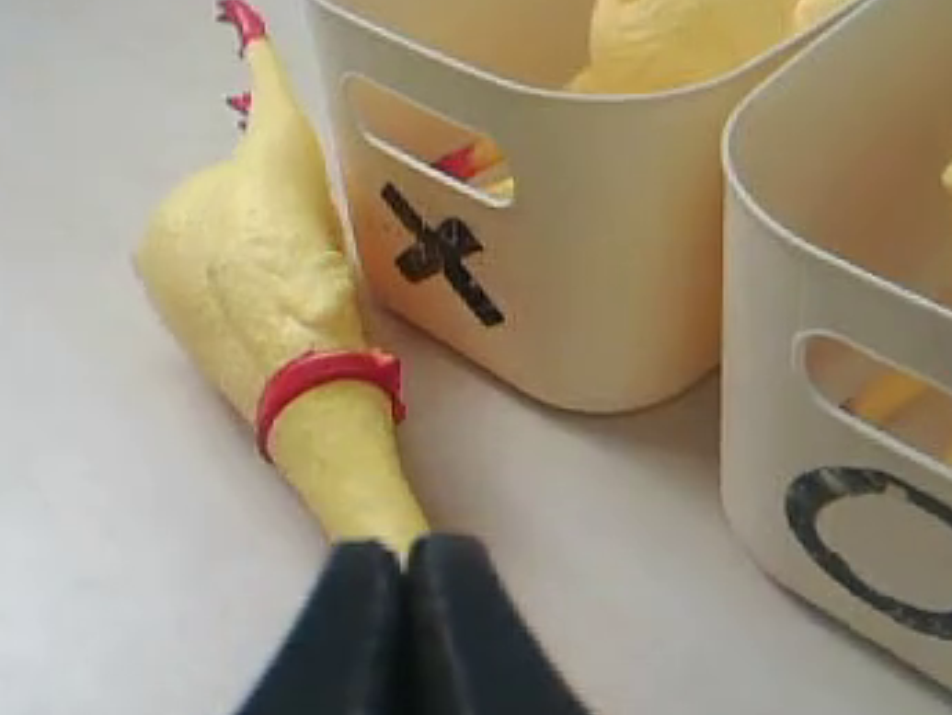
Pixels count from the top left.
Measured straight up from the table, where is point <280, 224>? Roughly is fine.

Around 87 mm.

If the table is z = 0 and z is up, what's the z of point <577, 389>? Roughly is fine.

Around 27 mm.

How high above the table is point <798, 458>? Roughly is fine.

Around 68 mm.

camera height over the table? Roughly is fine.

Around 359 mm.

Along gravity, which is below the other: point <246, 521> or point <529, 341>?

Point <246, 521>.

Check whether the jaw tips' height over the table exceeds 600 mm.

No.

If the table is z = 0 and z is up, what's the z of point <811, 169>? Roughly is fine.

Around 110 mm.

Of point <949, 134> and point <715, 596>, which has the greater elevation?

Point <949, 134>.

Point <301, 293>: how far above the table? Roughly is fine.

Around 83 mm.

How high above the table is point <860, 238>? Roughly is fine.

Around 71 mm.

